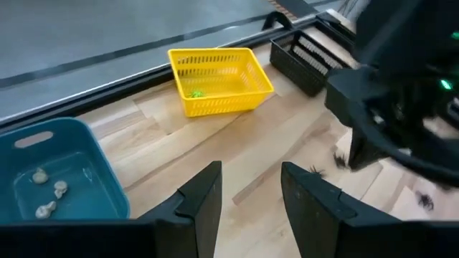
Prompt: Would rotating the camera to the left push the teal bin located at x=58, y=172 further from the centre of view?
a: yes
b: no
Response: b

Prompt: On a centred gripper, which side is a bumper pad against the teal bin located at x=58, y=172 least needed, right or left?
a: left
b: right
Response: b

